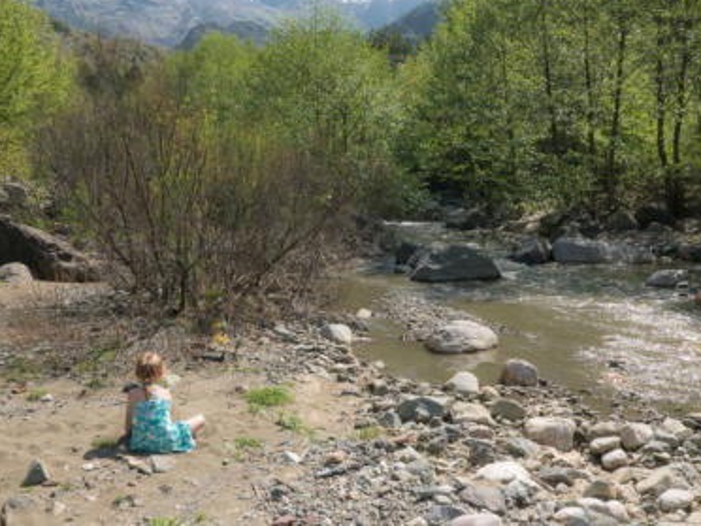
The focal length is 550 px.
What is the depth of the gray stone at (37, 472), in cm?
480.5
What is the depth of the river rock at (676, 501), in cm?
504.7
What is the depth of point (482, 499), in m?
4.812
